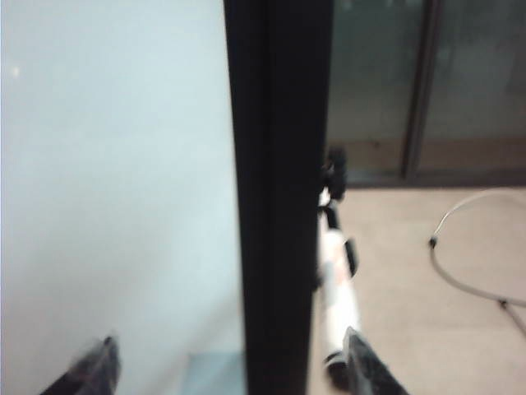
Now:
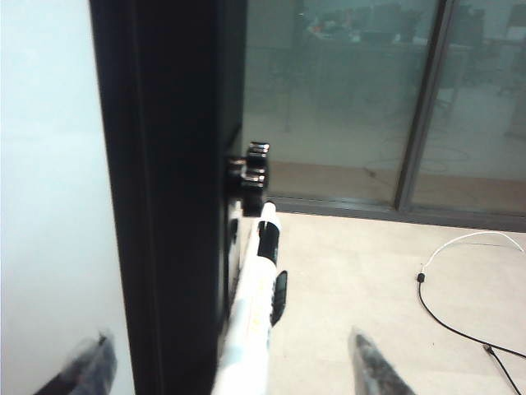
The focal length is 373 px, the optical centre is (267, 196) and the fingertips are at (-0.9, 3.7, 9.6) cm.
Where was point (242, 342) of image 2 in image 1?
[335, 290]
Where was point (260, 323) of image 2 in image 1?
[344, 277]
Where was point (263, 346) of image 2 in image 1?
[349, 291]
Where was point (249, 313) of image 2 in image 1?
[335, 270]
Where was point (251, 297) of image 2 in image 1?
[334, 259]
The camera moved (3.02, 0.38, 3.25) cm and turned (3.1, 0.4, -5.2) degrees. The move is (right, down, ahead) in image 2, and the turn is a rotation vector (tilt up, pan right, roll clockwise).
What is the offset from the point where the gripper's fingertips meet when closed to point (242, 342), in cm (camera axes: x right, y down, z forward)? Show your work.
Match in image 1: (335, 290)
Lens distortion: small
Without the rotation = (335, 290) rotated by (-3.1, -0.4, 5.2) degrees = (324, 317)
Parallax in x = 324 − 242 = 82 px
Pixels from centre = 324 − 267 = 57 px
Depth = (focal length × move right − pixels from centre × move ahead) ÷ parallax = (373 × 3.02 − 57 × 3.25) ÷ 82 = (1126.46 − 185.25) ÷ 82 = 941.21 ÷ 82 = 11.5 cm
Right of the camera = (x − centre x) × depth ÷ focal length = (242 − 267) × 11.5 ÷ 373 = -0.8 cm
Down from the camera = (y − centre y) × depth ÷ focal length = (342 − 196) × 11.5 ÷ 373 = 4.5 cm
Offset = (right, down, depth) − fingertips = (-0.8, 4.5, 11.5) − (-0.9, 3.7, 9.6) = (0.1, 0.8, 1.9) cm
Between the fingers? maybe
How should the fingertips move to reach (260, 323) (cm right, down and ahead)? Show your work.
Match in image 1: (344, 277)
Lens distortion: small
Without the rotation = (344, 277) rotated by (-3.1, -0.4, 5.2) degrees = (334, 305)
Parallax in x = 334 − 260 = 74 px
Pixels from centre = 334 − 267 = 67 px
Depth = (focal length × move right − pixels from centre × move ahead) ÷ parallax = (373 × 3.02 − 67 × 3.25) ÷ 74 = (1126.46 − 217.75) ÷ 74 = 908.71 ÷ 74 = 12.3 cm
Right of the camera = (x − centre x) × depth ÷ focal length = (260 − 267) × 12.3 ÷ 373 = -0.2 cm
Down from the camera = (y − centre y) × depth ÷ focal length = (323 − 196) × 12.3 ÷ 373 = 4.2 cm
Offset = (right, down, depth) − fingertips = (-0.2, 4.2, 12.3) − (-0.9, 3.7, 9.6) = (0.7, 0.5, 2.7) cm
Between the fingers? no
